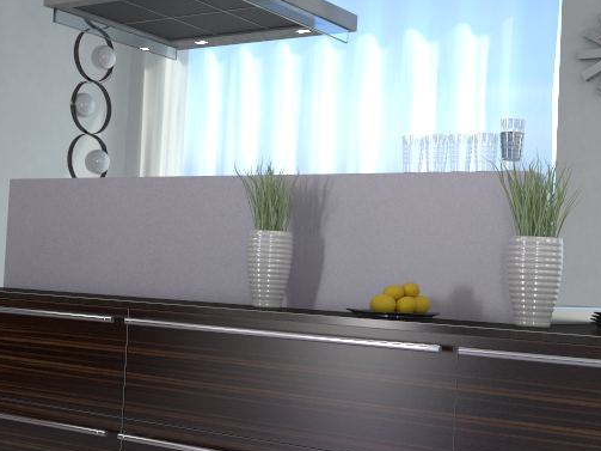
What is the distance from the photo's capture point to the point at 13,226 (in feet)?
14.0

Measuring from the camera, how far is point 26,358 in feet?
11.5

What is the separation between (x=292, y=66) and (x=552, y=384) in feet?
15.7

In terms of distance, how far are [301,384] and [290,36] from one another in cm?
221

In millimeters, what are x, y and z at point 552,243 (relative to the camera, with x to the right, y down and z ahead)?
(682, 49, 2939)

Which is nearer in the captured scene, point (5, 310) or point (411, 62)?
point (5, 310)

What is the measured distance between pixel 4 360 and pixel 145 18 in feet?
5.61

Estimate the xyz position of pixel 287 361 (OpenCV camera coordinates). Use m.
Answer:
(-0.04, 0.38, 2.97)

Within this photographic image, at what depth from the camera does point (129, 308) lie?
330 centimetres

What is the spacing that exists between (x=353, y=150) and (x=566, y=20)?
60.8 inches

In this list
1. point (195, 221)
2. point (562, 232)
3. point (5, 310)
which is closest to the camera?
point (5, 310)

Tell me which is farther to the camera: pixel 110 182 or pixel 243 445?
pixel 110 182

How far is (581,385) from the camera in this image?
2538 millimetres

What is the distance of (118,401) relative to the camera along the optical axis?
3.29 metres

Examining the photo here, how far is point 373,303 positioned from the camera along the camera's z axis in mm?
3044

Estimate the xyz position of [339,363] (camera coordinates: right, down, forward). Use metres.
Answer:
(0.11, 0.37, 2.88)

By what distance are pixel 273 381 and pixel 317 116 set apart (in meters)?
4.21

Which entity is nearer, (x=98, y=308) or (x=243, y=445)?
(x=243, y=445)

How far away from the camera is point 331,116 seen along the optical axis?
6914mm

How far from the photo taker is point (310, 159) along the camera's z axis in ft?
23.1

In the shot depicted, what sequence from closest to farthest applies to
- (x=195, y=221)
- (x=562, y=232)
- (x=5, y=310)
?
(x=5, y=310)
(x=195, y=221)
(x=562, y=232)

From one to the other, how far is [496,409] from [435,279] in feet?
2.26

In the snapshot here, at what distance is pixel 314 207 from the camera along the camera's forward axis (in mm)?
3511
